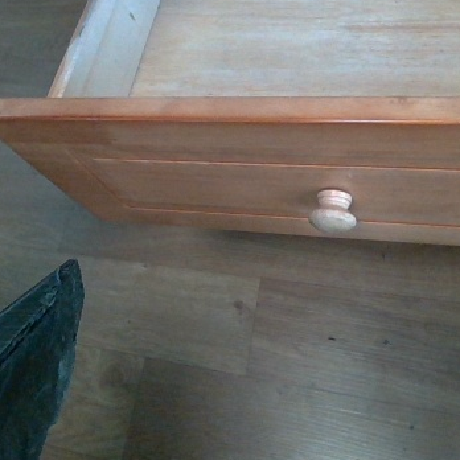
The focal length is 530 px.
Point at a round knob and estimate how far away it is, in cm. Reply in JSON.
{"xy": [331, 218], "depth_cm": 27.0}
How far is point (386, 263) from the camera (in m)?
0.597
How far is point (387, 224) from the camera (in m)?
0.311
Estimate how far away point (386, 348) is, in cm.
55.3
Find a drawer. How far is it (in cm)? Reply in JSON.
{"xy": [422, 33], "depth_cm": 37.2}
